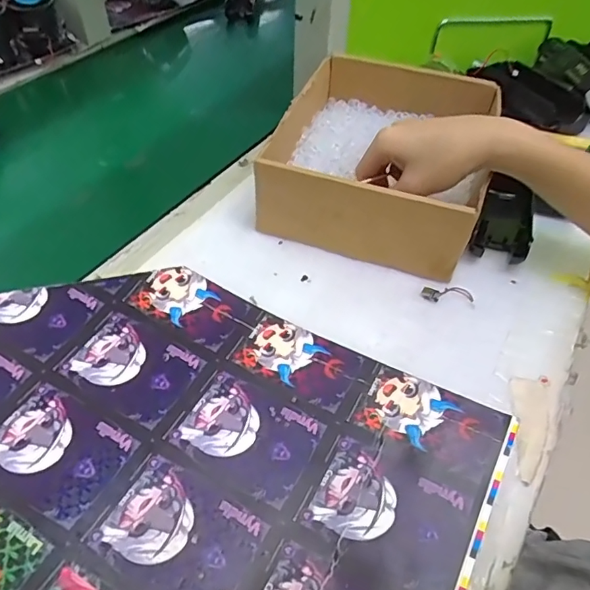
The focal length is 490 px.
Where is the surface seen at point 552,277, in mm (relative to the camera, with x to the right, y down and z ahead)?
(205, -14, 393)

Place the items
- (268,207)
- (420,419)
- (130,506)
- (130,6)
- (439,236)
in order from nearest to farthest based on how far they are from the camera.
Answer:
(130,506) < (420,419) < (439,236) < (268,207) < (130,6)

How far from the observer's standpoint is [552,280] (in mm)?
391

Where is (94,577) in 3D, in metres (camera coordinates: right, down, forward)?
(-0.101, 0.143, 0.249)

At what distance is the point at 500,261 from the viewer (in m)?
0.403

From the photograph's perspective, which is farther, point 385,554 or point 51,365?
point 51,365

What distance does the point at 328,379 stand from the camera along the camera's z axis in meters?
0.324

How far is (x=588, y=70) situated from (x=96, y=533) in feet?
1.921

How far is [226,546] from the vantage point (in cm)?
26.3

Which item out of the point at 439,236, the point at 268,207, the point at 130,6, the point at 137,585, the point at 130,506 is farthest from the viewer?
the point at 130,6

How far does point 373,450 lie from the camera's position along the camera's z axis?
0.293m

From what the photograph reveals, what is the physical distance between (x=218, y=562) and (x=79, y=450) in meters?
0.106

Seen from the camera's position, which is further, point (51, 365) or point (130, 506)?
point (51, 365)

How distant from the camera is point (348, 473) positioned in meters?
0.286

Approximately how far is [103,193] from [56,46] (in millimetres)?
201

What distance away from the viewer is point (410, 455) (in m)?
0.290

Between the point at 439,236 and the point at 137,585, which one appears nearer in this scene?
the point at 137,585

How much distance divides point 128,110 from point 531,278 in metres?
0.647

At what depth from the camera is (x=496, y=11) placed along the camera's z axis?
527mm

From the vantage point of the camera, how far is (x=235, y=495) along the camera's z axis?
27.9 cm

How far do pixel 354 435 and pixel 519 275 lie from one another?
199 millimetres

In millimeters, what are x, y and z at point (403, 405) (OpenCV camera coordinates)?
(68, 69, 309)

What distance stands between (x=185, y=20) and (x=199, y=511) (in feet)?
2.466
